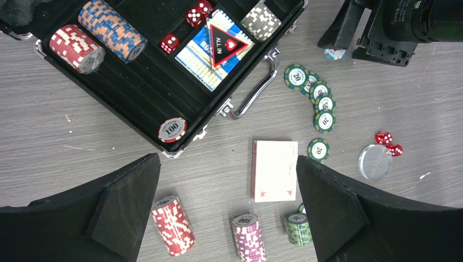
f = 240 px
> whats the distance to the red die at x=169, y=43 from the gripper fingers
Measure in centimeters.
21
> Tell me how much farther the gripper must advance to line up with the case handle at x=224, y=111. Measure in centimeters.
14
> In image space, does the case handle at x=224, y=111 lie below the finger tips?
no
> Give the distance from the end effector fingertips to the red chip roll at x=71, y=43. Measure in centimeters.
23
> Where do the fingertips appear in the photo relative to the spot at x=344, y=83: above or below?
below
